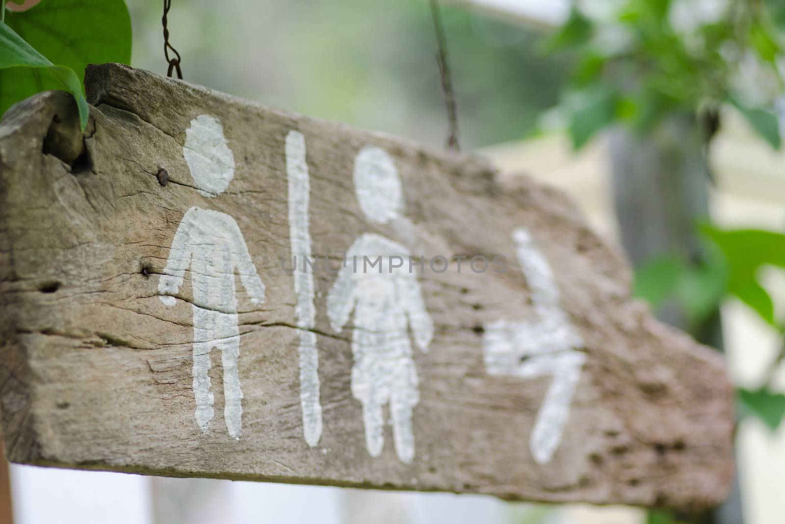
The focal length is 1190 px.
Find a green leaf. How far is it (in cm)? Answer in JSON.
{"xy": [683, 284], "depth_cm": 85.2}
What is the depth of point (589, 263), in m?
0.712
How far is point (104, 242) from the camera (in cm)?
48.8
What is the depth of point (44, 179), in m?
0.474
